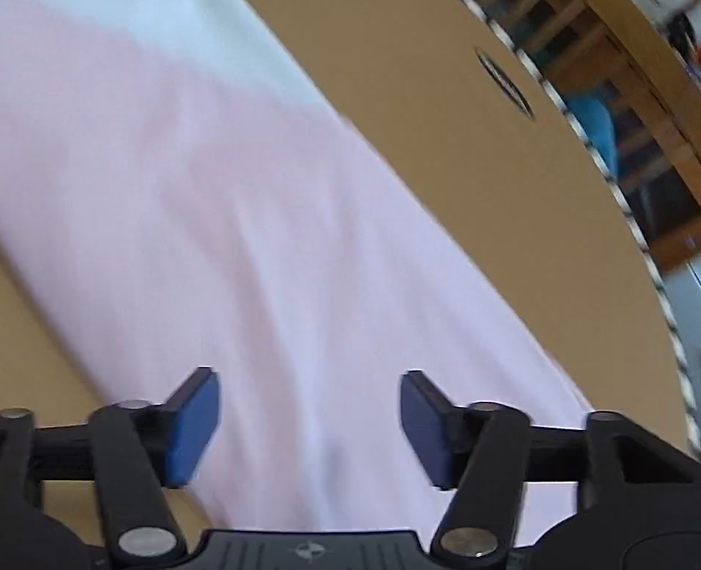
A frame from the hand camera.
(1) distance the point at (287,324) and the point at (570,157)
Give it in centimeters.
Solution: 42.0
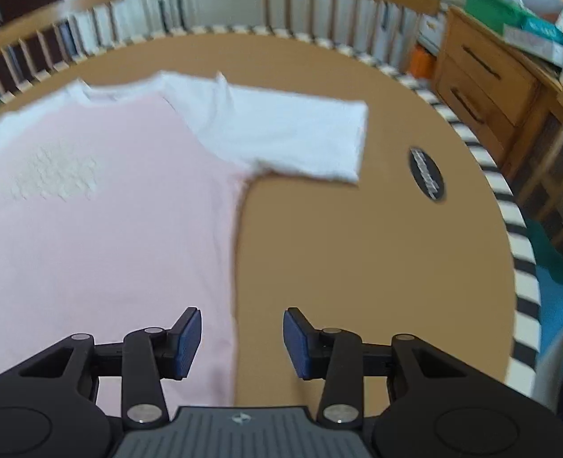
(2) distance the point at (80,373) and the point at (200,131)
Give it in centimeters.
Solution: 31.0
